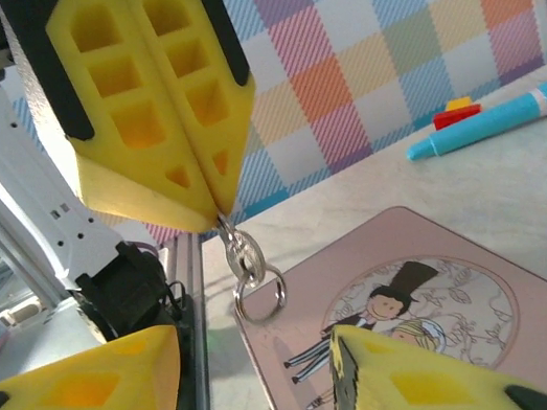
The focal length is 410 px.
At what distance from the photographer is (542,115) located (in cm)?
54.2

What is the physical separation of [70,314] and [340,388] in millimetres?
695

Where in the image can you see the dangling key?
(240, 245)

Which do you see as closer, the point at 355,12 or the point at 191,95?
the point at 191,95

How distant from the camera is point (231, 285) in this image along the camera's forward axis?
1.796 ft

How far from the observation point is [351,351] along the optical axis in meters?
0.078

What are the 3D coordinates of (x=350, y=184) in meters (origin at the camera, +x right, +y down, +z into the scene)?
(0.118, -0.032, 0.639)

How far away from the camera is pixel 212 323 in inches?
19.55

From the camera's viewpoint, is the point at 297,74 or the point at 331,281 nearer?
the point at 331,281

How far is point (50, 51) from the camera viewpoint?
0.084 meters

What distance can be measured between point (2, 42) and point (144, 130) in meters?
0.060

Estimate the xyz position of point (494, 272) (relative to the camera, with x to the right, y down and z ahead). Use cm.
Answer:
(13.9, 4.2, 26.8)

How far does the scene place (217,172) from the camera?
10.2cm

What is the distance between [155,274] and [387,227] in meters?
0.233

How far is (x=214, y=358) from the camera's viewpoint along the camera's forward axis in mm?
443

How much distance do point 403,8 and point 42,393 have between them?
2.492ft

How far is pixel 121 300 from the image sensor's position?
15.35 inches

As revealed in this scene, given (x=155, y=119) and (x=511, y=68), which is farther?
(x=511, y=68)
